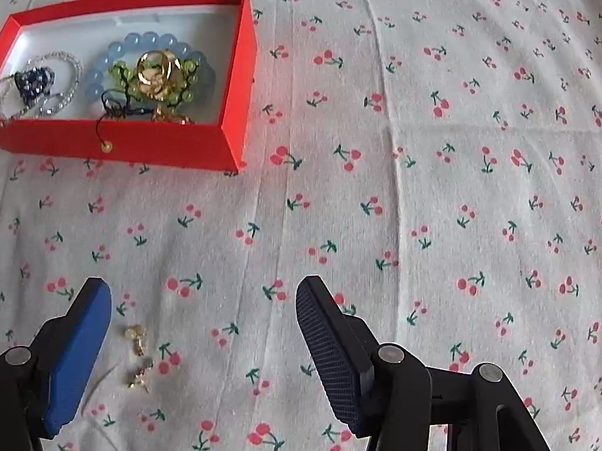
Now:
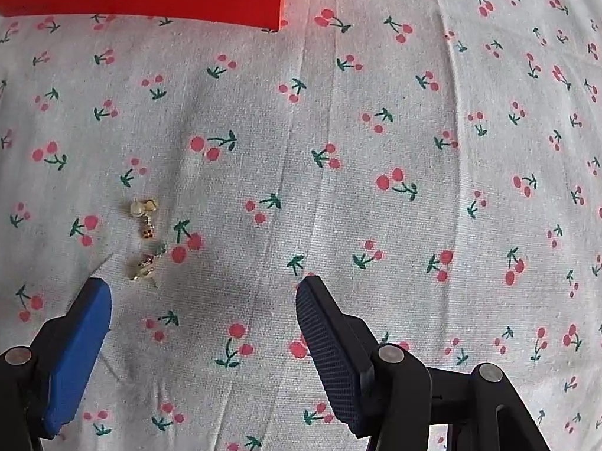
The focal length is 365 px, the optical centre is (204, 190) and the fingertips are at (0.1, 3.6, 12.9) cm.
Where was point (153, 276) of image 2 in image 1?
[145, 384]
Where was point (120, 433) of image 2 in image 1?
out of view
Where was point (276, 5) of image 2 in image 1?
[231, 159]
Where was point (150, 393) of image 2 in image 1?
out of view
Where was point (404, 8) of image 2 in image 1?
[355, 132]
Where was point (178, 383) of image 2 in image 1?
out of view
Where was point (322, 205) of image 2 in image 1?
[272, 330]
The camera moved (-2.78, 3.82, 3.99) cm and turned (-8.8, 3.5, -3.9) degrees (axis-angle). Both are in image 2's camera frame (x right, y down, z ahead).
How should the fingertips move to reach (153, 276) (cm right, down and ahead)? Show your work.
Same point in image 1: (145, 384)
Lens distortion: too large to triangulate
Depth ~ 14.5 cm
Right of the camera = (x - centre x) * depth / focal length = (153 - 204) * 14.5 / 365 = -2.0 cm
Down from the camera = (y - centre y) * depth / focal length = (276 - 190) * 14.5 / 365 = 3.4 cm
Offset = (right, down, depth) - fingertips = (-2.0, 3.4, 14.5) - (0.1, 3.6, 12.9) = (-2.1, -0.2, 1.6) cm
Between the fingers? no
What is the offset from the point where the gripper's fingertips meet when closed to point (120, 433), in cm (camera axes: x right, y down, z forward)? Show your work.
Same point in image 1: out of view, so can't triangulate
Depth ~ 12.5 cm
Right of the camera ~ -3.5 cm
Down from the camera ~ 10.2 cm
Offset = (right, down, depth) - fingertips = (-3.5, 10.2, 12.5) - (0.1, 3.6, 12.9) = (-3.6, 6.6, -0.4) cm
Between the fingers? no
